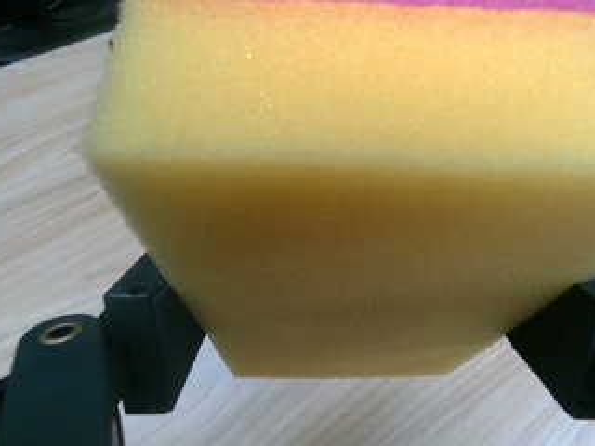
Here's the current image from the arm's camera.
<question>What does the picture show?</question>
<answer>A close-up of a yellow sponge with a pink layer between black gripper fingers, above a light wood-grain surface.</answer>
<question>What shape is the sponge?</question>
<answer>a rectangular block</answer>
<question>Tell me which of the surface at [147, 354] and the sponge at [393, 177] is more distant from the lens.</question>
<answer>surface at [147, 354]</answer>
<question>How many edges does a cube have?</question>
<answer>twelve</answer>
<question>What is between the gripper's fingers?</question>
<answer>a yellow sponge</answer>
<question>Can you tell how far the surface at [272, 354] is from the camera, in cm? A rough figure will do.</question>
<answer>9</answer>
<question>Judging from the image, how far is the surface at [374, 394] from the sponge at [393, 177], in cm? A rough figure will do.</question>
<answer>19</answer>
